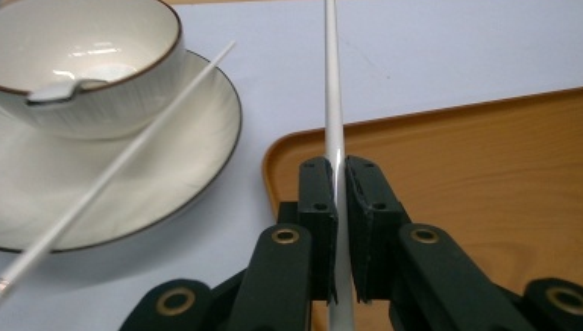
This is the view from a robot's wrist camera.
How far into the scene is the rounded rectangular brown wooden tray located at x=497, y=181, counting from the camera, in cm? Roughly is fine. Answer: around 24 cm
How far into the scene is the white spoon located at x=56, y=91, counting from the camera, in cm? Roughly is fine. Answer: around 14 cm
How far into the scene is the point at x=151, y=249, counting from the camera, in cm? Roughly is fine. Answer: around 19 cm
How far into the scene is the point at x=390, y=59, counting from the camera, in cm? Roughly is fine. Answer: around 33 cm
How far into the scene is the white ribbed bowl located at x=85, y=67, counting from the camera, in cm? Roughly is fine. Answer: around 24 cm
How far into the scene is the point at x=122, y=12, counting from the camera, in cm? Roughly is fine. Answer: around 23 cm
